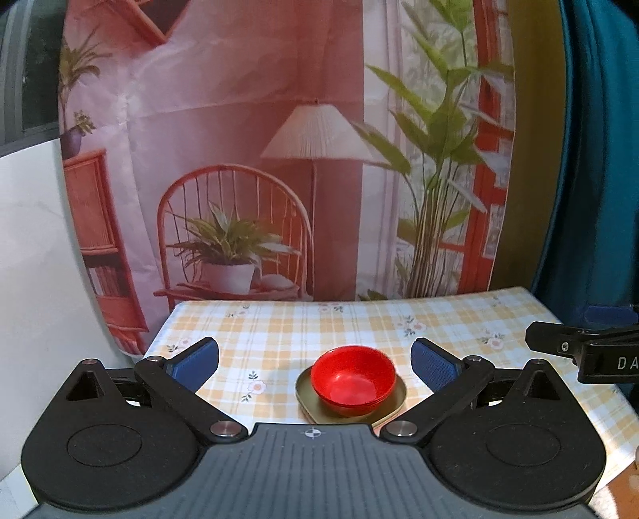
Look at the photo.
[request] Which one is less deep in the scene, the surface at column 445, row 145 or the surface at column 275, row 401?
[reply] the surface at column 275, row 401
[request] For this image, is the surface at column 344, row 89 less than 110 cm away from the camera?
[reply] yes
[request] Which one is more distant from the lens: the surface at column 176, row 90 or the surface at column 65, row 214?
[reply] the surface at column 65, row 214
